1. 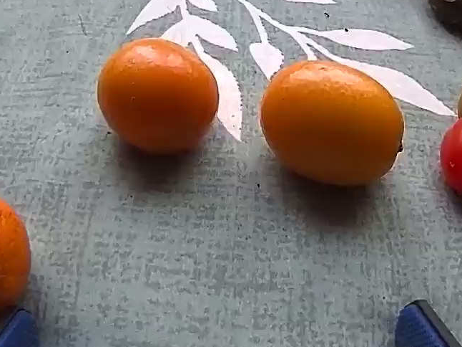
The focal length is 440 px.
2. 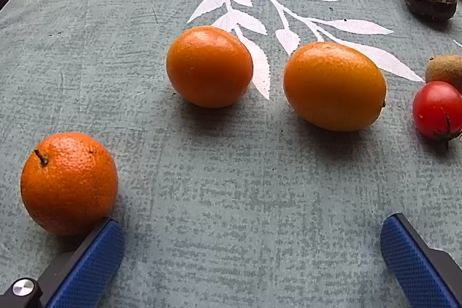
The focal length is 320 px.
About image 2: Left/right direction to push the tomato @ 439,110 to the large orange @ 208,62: left.
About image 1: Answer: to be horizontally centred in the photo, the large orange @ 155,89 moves right.
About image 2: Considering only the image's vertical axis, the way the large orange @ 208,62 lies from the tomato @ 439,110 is up.
